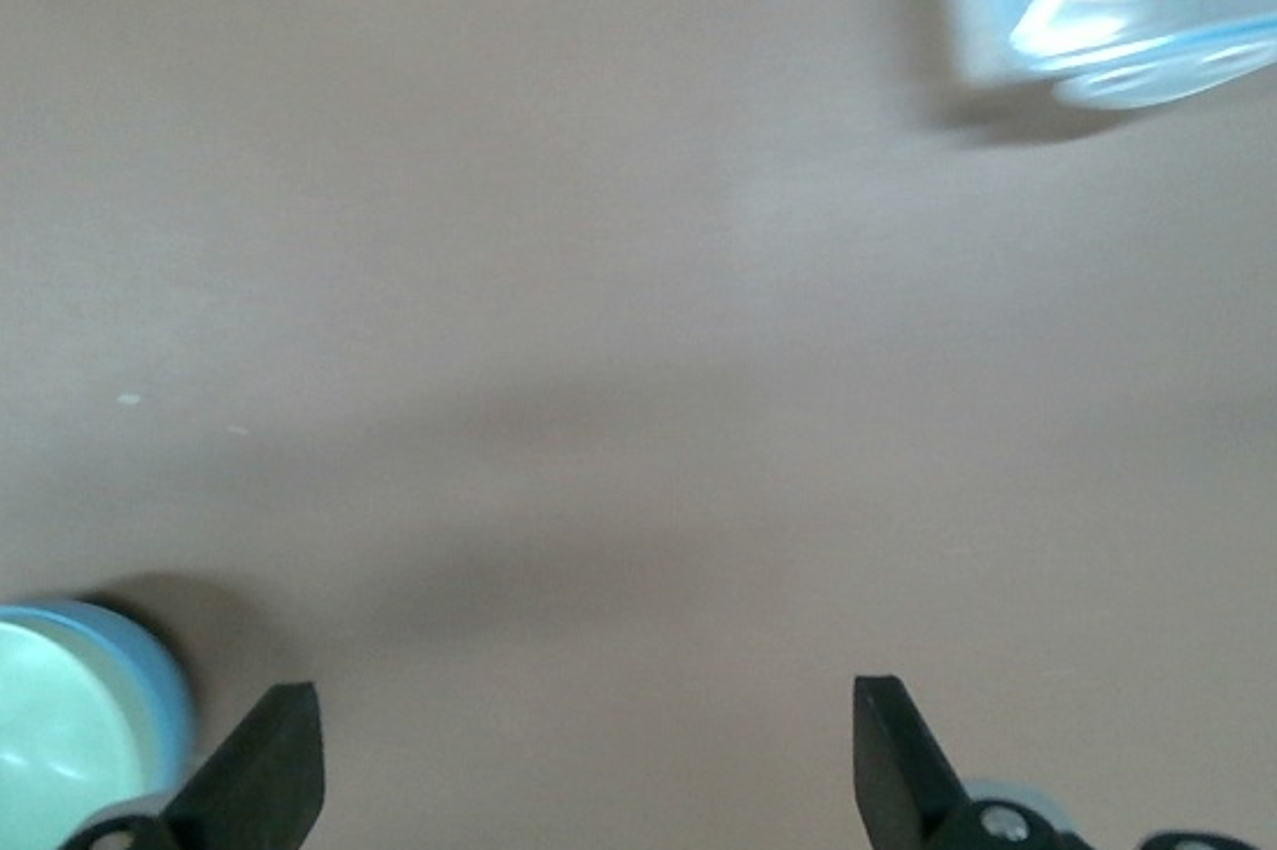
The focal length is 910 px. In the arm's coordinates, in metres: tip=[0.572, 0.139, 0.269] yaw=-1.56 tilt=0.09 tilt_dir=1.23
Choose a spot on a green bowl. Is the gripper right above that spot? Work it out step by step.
Green bowl: pixel (1, 751)
Where the gripper would land: (668, 443)
Error right in the image ≈ -0.321 m
Error up in the image ≈ -0.144 m
Image right, in the arm's axes = (cos(yaw), sin(yaw)) = (cos(-1.56), sin(-1.56)) = (0.011, -1.000)
Image up, in the arm's axes = (-sin(yaw), cos(yaw)) = (1.000, 0.011)
Move = error right × image right + error up × image up = -0.321 × (0.011, -1.000) + (-0.144) × (1.000, 0.011) = (-0.148, 0.319) m
Target = tip + move = (0.572, 0.139) + (-0.148, 0.319) = (0.424, 0.458) m
Distance to move = √((-0.148)² + 0.319²) = 0.352 m
Lined up (within 0.02 m)? 0.352 ≥ 0.02, so no
